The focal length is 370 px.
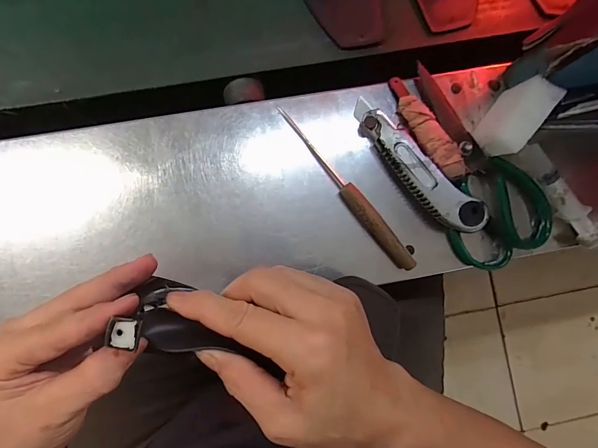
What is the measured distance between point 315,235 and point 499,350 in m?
1.16

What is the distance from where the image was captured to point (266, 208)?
35.8 centimetres

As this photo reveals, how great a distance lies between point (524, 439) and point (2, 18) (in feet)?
1.98

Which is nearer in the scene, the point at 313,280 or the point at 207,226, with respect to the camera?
the point at 313,280

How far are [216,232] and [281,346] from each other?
0.628ft

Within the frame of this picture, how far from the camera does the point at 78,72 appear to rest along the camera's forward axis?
36.9 centimetres

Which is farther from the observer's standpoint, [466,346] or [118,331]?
[466,346]

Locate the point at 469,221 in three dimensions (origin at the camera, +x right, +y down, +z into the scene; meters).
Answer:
(0.159, -0.002, 0.357)

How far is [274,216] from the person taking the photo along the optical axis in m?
0.36

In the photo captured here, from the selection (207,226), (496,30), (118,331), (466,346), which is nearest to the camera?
(118,331)

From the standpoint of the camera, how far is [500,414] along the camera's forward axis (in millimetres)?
1213

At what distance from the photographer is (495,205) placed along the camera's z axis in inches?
15.13

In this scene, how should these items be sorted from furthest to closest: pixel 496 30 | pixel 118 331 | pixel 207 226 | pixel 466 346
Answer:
pixel 466 346 > pixel 496 30 > pixel 207 226 > pixel 118 331

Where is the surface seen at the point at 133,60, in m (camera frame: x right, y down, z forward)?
(-0.167, -0.165, 0.375)

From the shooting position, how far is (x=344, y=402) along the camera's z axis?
0.19 m

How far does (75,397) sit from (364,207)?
26.6 centimetres

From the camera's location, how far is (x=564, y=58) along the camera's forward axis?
31.8 cm

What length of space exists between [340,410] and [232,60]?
341 millimetres

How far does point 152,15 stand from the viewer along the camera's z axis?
376 mm

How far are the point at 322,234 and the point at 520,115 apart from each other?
204mm

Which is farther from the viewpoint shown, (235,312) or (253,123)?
(253,123)

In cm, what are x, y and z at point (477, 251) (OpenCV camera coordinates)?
(18.2, 2.9, 39.0)

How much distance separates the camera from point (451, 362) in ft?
4.31
